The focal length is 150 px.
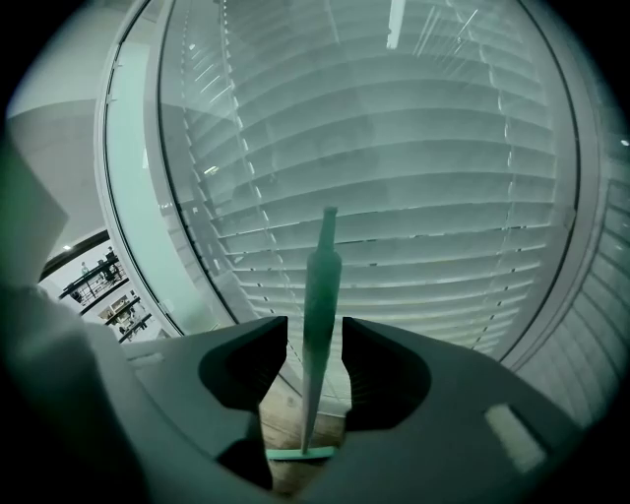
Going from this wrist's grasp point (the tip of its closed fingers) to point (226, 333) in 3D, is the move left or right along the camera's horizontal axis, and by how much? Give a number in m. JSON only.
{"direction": "left", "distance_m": 0.033}

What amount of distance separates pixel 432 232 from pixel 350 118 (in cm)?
10.7

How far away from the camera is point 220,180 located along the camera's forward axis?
0.142 m

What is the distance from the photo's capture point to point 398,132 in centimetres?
8.1

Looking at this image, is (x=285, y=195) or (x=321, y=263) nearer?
(x=321, y=263)

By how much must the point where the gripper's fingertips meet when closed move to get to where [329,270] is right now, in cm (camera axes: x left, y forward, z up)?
(-1.6, -1.0, 3.9)

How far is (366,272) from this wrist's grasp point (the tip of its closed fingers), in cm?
6.9

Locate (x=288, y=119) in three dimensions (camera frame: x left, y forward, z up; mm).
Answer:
(22, 98, 105)

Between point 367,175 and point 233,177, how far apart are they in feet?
0.431

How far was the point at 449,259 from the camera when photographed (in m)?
0.104

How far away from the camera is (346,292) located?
0.153 m

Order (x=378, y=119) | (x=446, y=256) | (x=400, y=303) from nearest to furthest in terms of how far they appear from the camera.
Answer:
(x=378, y=119), (x=446, y=256), (x=400, y=303)

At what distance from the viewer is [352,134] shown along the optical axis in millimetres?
91

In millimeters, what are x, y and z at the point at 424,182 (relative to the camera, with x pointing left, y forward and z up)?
(-79, 89, 48)

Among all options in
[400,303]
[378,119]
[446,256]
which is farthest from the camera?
[400,303]

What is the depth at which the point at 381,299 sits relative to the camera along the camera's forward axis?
14.2 cm

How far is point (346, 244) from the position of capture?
0.130 meters

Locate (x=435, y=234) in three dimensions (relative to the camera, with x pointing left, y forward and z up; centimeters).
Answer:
(-9.6, 10.1, 1.1)

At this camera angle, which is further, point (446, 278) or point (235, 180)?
point (235, 180)

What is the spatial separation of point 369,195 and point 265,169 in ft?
0.311

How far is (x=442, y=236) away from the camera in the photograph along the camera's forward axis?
0.099 meters

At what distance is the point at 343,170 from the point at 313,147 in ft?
0.099

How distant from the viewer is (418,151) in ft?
0.267

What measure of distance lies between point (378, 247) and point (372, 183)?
0.052 metres

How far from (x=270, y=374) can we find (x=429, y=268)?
5.70 inches

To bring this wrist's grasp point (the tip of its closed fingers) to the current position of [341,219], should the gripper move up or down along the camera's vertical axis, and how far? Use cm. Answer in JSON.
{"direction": "up", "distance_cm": 7.7}

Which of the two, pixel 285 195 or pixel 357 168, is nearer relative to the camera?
pixel 357 168
